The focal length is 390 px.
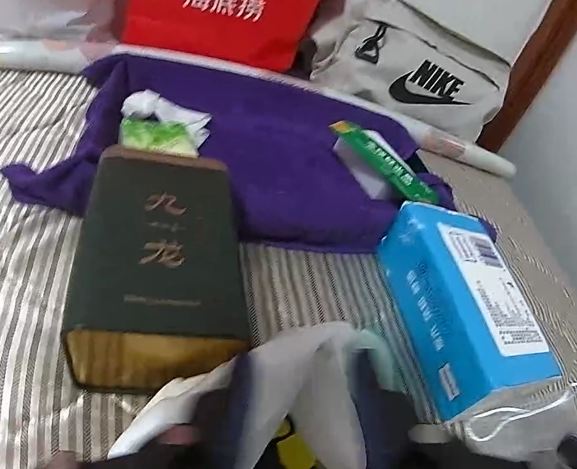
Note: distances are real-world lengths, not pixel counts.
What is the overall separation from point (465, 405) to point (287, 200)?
0.583ft

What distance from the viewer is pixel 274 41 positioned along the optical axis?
462 mm

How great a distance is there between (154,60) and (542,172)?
0.711 metres

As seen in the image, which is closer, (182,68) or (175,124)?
(175,124)

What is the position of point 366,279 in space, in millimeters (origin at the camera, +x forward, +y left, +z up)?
(300, -61, -35)

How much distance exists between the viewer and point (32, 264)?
7.93 inches

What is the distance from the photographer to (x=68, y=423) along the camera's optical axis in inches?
5.91

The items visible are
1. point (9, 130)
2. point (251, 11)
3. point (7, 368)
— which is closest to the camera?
point (7, 368)

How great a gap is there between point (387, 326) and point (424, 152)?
34.8cm

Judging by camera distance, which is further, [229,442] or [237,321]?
[237,321]

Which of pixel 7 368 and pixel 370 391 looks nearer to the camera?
pixel 370 391

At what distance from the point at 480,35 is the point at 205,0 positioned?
1.722 ft

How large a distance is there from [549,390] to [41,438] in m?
0.394

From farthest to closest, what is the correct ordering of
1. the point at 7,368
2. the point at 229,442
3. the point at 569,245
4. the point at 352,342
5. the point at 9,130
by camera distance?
the point at 569,245 > the point at 9,130 > the point at 7,368 > the point at 352,342 > the point at 229,442

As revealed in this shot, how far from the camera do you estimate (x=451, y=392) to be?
0.218 meters

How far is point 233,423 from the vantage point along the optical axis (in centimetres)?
8.2

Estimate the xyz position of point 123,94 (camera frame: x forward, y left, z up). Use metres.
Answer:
(0.322, 0.151, 0.129)

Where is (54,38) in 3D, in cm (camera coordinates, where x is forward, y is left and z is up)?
(33.7, 25.8, 21.9)

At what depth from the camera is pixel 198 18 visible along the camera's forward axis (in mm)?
419

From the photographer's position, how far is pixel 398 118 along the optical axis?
1.635 ft

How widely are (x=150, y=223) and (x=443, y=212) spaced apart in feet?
0.737

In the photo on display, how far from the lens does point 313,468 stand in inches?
6.50

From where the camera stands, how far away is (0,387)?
145mm
